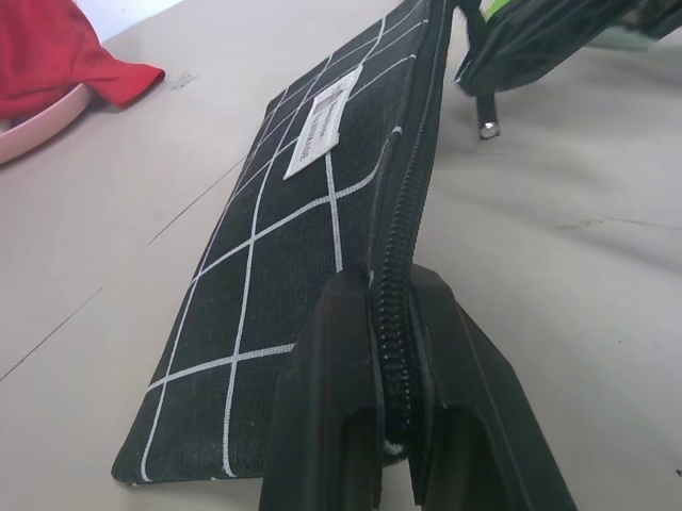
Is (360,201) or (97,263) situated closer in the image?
(360,201)

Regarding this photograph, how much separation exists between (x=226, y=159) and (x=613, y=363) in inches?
10.23

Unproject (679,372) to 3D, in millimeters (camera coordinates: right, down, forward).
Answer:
(103, 35, 126)

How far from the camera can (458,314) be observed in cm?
6.8

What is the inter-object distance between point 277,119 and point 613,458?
223 mm

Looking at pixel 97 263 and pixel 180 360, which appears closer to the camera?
pixel 180 360

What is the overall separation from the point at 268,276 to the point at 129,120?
33.9cm

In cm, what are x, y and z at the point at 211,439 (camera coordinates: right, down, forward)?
(-3.8, 5.3, 12.0)

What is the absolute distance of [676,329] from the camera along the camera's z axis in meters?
0.13

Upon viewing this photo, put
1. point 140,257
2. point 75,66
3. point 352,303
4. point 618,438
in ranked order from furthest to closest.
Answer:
point 75,66, point 140,257, point 618,438, point 352,303

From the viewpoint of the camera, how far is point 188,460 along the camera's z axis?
0.409ft

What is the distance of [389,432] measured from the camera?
0.06 metres

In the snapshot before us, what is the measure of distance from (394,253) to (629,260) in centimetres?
12.9

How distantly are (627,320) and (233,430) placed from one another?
0.431ft

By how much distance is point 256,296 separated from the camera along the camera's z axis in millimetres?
136

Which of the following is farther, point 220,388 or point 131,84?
point 131,84

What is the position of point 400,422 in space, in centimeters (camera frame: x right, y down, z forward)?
(0.9, 2.5, 6.3)

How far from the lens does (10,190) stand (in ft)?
1.13

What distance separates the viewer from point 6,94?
387 millimetres

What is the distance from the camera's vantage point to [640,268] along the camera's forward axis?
0.501 feet

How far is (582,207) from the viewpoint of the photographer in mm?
179

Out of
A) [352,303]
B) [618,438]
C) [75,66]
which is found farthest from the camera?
[75,66]

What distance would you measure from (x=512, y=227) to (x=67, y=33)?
0.46 meters
